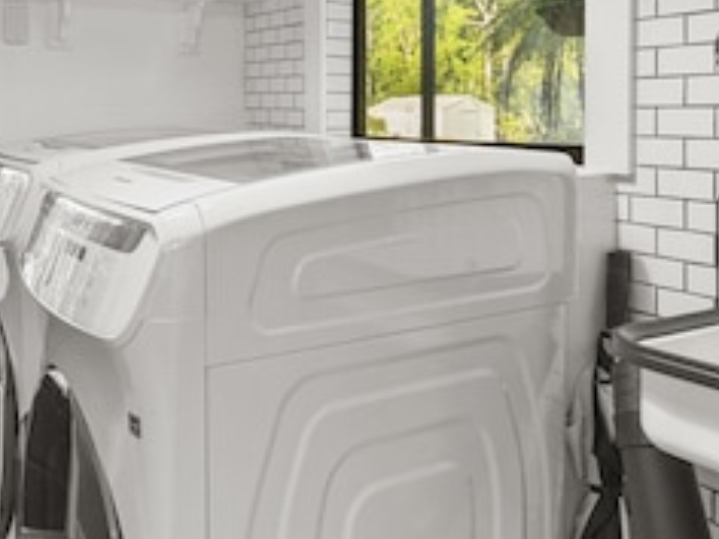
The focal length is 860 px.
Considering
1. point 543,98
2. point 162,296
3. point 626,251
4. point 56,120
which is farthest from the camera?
point 56,120

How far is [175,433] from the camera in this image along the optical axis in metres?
1.23

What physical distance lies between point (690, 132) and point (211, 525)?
3.66 feet

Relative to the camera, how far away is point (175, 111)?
2.98 m

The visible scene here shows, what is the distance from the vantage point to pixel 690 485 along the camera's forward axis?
1.47m

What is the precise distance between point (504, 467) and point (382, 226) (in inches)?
20.7

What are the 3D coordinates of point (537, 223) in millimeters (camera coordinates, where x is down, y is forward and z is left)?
(-95, 1628, -322)

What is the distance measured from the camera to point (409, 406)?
1486mm

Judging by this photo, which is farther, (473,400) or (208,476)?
(473,400)

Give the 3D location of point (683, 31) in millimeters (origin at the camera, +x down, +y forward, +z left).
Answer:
(-463, 1654, -617)

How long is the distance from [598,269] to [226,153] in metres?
0.79

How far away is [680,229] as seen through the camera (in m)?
1.72

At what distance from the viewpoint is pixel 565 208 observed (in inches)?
66.0

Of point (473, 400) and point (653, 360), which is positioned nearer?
point (653, 360)

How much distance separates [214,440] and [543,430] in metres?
0.69

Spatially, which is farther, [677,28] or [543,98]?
[543,98]

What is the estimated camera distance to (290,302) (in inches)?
51.7

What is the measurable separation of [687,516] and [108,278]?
96 cm

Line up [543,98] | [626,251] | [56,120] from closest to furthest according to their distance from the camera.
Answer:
1. [626,251]
2. [543,98]
3. [56,120]

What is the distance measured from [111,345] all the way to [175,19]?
1.95 m

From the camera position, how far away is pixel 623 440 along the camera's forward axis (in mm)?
1547

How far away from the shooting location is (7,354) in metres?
1.87

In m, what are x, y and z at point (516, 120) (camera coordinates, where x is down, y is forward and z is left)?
(-0.41, 2.32, -0.42)
